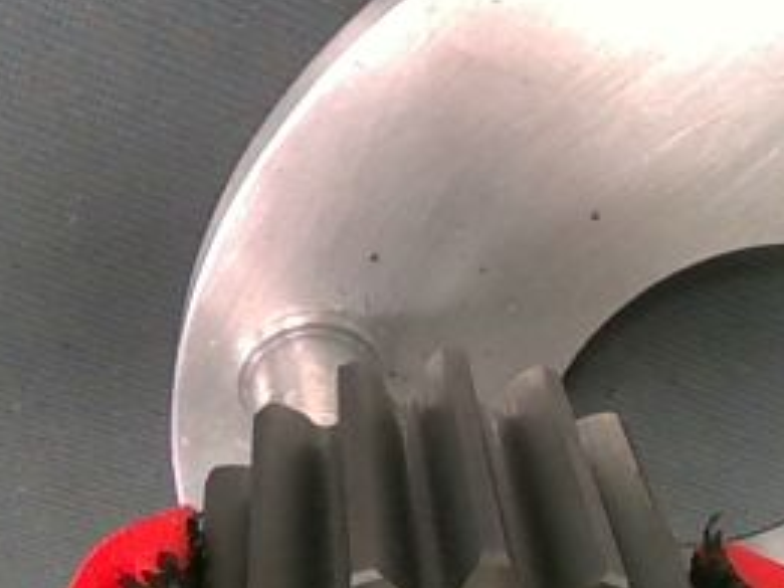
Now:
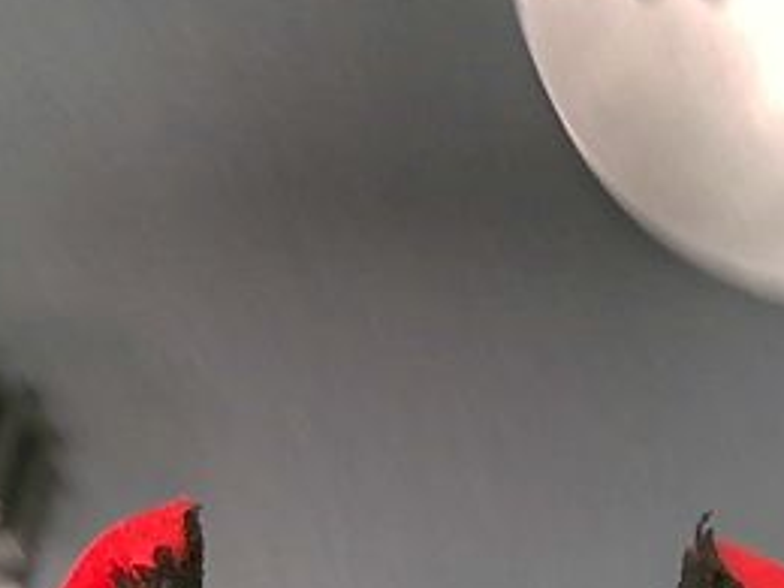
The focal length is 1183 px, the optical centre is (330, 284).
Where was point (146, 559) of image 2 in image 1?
on the gripper
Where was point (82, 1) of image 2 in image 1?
out of view
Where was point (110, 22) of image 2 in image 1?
out of view
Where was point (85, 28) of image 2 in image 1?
out of view
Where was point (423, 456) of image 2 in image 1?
out of view
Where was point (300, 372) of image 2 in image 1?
out of view
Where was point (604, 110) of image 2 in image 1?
out of view
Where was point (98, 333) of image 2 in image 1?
out of view
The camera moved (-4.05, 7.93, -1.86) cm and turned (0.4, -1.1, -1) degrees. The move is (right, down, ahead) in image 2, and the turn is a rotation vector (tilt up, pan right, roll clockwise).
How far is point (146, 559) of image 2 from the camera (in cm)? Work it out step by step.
Match in image 1: it moves with the camera, so can't triangulate
Depth ≈ 8.6 cm
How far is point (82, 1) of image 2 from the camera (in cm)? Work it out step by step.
Match in image 1: out of view, so can't triangulate
Depth ≈ 17.2 cm
